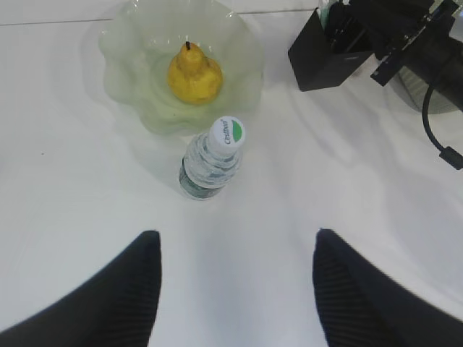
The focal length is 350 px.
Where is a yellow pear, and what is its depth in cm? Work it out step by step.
Position in the image: (195, 79)
Edges: (173, 59), (216, 95)
Size in pixels = √((216 - 173)² + (95 - 59)²) = 56 px
True size ≈ 7.3 cm
Distance = focal length × true size / size in pixels = 350 × 7.3 / 56 = 45.6 cm
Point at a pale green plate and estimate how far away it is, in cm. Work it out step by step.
Position in the image: (140, 41)
Edges: (105, 66), (262, 66)
Size in pixels = 262 - 105 = 157 px
True size ≈ 20.6 cm
Distance = focal length × true size / size in pixels = 350 × 20.6 / 157 = 45.9 cm
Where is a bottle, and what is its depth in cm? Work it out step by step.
Position in the image: (211, 162)
Edges: (193, 138), (233, 176)
Size in pixels = √((233 - 193)² + (176 - 138)²) = 55 px
True size ≈ 5.7 cm
Distance = focal length × true size / size in pixels = 350 × 5.7 / 55 = 36.3 cm
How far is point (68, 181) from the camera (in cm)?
44.2
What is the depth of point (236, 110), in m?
0.488
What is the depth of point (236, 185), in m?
0.492
